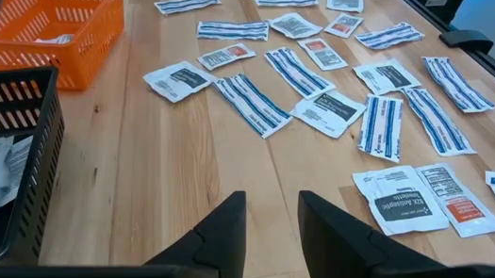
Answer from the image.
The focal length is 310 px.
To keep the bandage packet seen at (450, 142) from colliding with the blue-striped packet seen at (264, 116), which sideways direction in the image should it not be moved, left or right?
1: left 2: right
1
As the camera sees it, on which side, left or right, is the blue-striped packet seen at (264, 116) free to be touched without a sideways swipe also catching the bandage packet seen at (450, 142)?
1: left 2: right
1
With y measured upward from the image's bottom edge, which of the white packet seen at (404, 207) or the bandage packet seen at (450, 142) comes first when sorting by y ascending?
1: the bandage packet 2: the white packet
2
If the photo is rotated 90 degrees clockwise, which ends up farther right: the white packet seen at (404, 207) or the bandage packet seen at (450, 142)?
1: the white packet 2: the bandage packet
2
